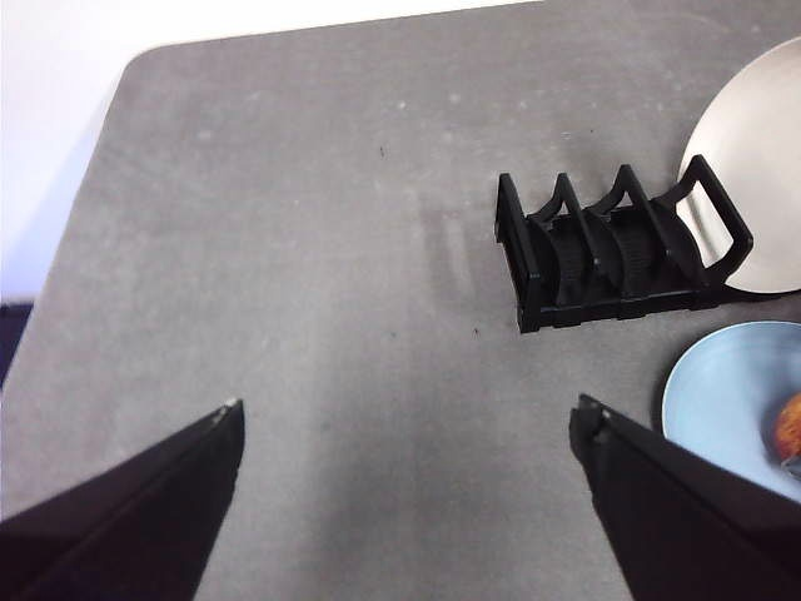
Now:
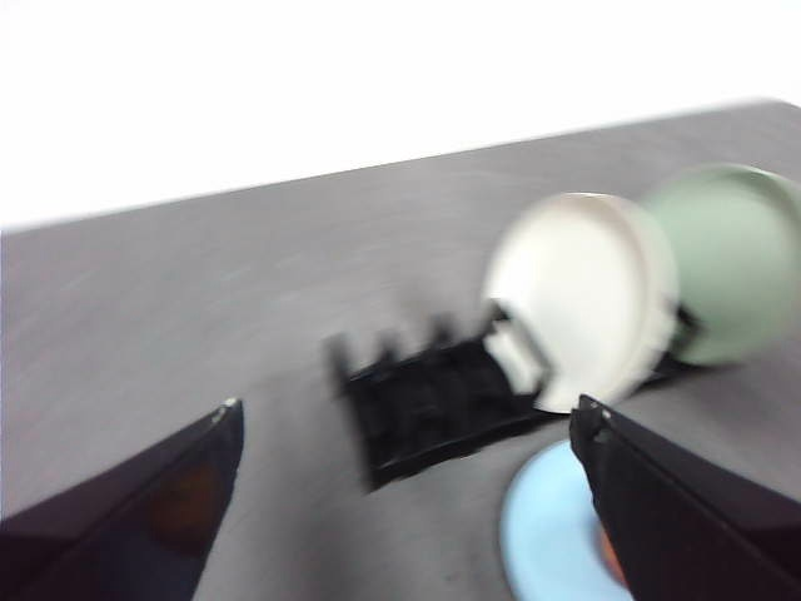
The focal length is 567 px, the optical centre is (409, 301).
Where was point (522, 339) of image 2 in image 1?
[714, 206]
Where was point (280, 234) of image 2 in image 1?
[453, 66]
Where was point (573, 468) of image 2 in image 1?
[752, 350]
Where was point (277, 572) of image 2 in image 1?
[429, 386]
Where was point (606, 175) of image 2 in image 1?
out of view
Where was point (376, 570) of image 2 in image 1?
[523, 403]
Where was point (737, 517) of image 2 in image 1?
on the gripper
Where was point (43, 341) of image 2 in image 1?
[225, 147]
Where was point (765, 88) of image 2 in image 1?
out of view
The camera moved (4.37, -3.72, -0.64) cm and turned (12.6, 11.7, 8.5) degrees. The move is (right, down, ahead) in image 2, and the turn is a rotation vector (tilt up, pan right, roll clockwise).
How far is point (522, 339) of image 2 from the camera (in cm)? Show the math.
In image 1: (714, 206)
Lens distortion: small
Without the rotation = (714, 206) rotated by (-12.6, -11.7, -8.5) degrees = (567, 302)
Shift in x = 567 - 522 = 45 px
Pixels from centre = 567 - 409 = 158 px
Depth = (focal length · move right - pixels from centre · move ahead) / shift = (567 · 4.37 - 158 · (-0.64)) / 45 = (2477.79 - (-101.12)) / 45 = 2578.91 / 45 = 57.3 cm
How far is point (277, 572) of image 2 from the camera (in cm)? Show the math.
In image 1: (429, 386)
Lens distortion: small
Without the rotation = (429, 386) rotated by (-12.6, -11.7, -8.5) degrees = (333, 527)
Shift in x = 333 - 277 = 56 px
Pixels from centre = 333 - 409 = -76 px
Depth = (focal length · move right - pixels from centre · move ahead) / shift = (567 · 4.37 - (-76) · (-0.64)) / 56 = (2477.79 - 48.64) / 56 = 2429.15 / 56 = 43.4 cm
